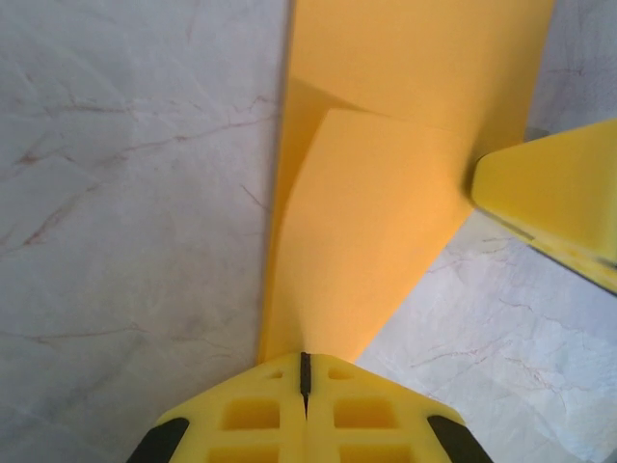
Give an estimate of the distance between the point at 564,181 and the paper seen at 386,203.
About 1.7 in
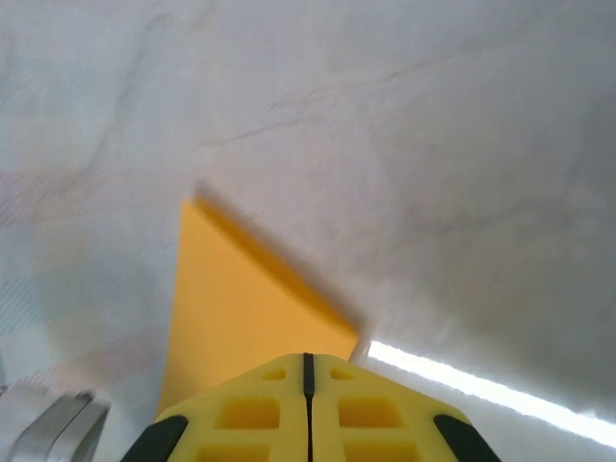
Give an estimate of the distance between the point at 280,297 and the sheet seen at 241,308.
About 0.9 in
